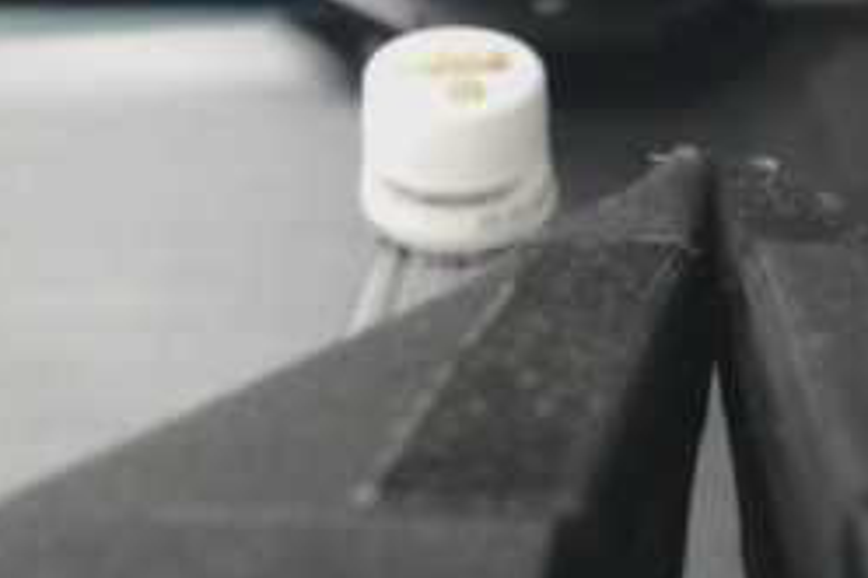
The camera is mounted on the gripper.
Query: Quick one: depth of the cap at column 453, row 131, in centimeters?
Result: 37.9
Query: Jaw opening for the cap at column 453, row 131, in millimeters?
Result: 32
